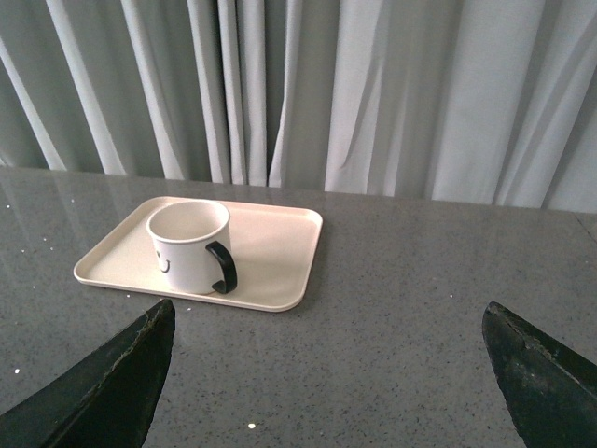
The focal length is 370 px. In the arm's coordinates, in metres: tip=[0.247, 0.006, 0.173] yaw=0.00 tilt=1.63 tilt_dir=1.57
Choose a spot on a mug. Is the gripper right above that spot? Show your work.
Mug: at (189, 231)
Spot straight below the gripper: below the image
Offset right in the image: about -0.154 m
Offset up in the image: about 0.350 m
Image right, in the arm's axes = (cos(yaw), sin(yaw)) = (cos(0.00), sin(0.00)) = (1.000, 0.000)
Image up, in the arm's axes = (-sin(yaw), cos(yaw)) = (0.000, 1.000)
Move = offset right * image right + offset up * image up = -0.154 * (1.000, 0.000) + 0.350 * (0.000, 1.000) = (-0.154, 0.350) m
Goal = tip + move = (0.247, 0.006) + (-0.154, 0.350) = (0.093, 0.356) m
Distance to move = sqrt((-0.154)^2 + 0.350^2) = 0.382 m
Lined up (within 0.02 m)? 0.382 >= 0.02, so no
